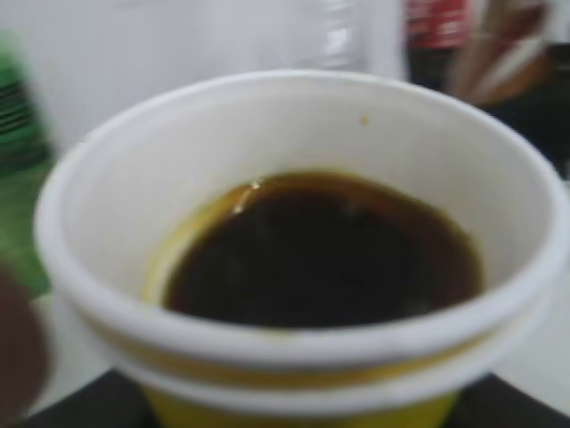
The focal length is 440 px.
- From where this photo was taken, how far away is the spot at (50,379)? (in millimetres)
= 215
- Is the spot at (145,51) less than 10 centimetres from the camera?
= Nope
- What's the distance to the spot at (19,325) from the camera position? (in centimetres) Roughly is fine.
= 20
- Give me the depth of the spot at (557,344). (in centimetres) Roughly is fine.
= 24
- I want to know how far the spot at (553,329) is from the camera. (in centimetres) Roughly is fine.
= 24
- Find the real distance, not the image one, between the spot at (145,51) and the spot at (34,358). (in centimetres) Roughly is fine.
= 20
